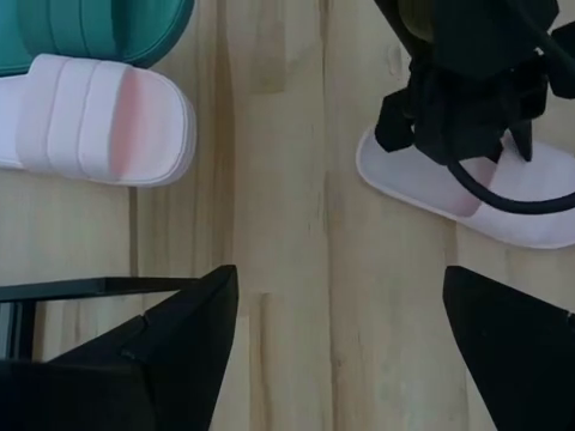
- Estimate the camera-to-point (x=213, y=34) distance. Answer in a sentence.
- Along the camera's viewing axis, point (x=213, y=34) is 511 mm out.
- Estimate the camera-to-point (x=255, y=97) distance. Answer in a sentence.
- Along the camera's viewing axis, point (x=255, y=97) is 484 mm out.
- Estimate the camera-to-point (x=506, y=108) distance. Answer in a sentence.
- Along the camera's viewing axis, point (x=506, y=108) is 254 mm out.
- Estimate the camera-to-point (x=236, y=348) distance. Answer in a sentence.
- Along the camera's viewing axis, point (x=236, y=348) is 447 mm out.
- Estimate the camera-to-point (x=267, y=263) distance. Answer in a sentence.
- Along the camera's viewing axis, point (x=267, y=263) is 452 mm out.
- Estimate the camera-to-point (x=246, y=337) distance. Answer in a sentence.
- Along the camera's viewing axis, point (x=246, y=337) is 446 mm out.
